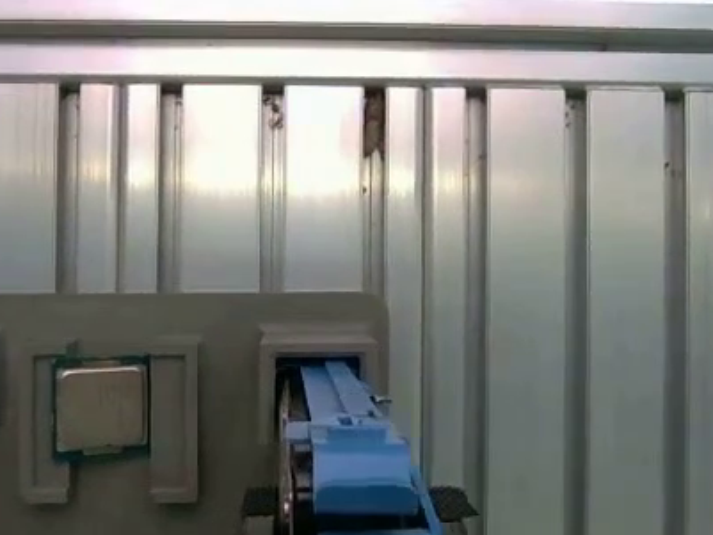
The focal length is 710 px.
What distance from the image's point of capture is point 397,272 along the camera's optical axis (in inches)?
10.96

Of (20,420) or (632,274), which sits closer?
(20,420)

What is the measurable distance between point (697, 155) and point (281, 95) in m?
0.168

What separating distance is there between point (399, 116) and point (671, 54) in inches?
4.39

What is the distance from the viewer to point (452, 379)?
280 mm

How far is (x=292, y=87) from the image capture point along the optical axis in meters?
0.274

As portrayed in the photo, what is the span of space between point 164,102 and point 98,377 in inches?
4.33

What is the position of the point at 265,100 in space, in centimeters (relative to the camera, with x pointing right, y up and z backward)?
(-3.6, 6.7, -27.9)

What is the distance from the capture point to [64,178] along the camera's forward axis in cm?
26.9

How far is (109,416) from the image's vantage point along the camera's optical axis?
0.824 feet

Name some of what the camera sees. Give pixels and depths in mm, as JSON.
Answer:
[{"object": "small square processor chip", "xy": [102, 407], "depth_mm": 250}]

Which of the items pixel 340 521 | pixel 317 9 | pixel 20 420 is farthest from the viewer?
pixel 317 9

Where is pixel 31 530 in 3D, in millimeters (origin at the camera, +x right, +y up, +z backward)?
(-122, -99, -257)

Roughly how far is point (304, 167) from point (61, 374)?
4.67 inches

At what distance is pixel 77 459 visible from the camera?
253 mm

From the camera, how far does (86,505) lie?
10.19 inches

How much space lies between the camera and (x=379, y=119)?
0.921ft

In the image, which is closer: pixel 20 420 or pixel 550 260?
pixel 20 420
